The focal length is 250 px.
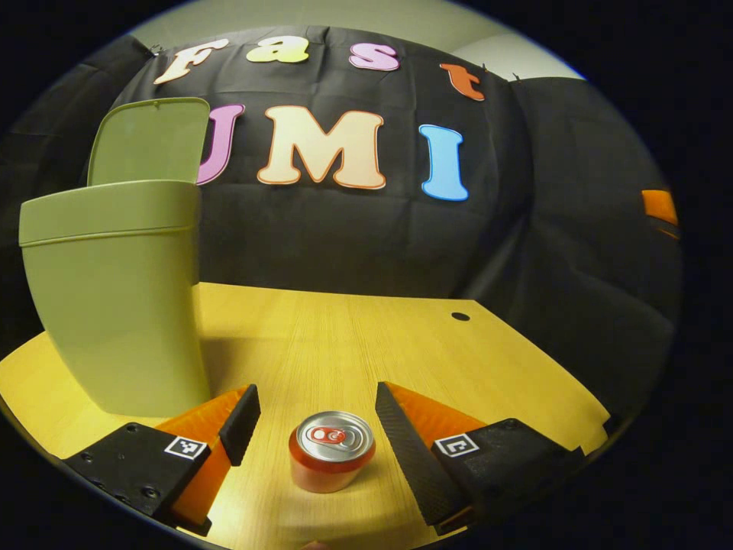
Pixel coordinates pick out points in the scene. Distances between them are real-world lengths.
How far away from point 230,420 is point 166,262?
0.160m

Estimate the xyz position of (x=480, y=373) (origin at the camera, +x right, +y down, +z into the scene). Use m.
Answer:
(0.227, 0.206, 0.395)

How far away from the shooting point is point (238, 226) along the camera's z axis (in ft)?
1.954

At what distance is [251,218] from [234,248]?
11.3 centimetres

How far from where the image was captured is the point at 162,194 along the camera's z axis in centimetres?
13.2

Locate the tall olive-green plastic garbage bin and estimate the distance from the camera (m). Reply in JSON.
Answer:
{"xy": [113, 305], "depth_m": 0.122}

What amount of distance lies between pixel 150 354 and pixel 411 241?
66.5 cm

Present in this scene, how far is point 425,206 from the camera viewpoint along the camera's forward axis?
66.3 centimetres

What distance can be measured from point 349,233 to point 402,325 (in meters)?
0.309

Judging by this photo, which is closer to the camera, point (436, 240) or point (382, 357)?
point (382, 357)

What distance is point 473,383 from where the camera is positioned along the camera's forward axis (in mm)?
363

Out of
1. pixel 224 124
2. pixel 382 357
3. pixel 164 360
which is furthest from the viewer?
pixel 224 124

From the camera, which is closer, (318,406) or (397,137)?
(318,406)

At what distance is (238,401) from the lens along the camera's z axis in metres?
0.099

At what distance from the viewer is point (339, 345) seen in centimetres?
43.2

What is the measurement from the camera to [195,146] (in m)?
0.241

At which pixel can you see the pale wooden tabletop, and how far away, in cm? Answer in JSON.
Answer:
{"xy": [320, 335], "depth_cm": 45.6}

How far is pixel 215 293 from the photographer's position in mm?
558

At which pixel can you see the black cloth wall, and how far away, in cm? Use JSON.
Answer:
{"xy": [327, 228], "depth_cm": 64.2}

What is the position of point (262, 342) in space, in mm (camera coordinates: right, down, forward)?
(-184, 140, 396)
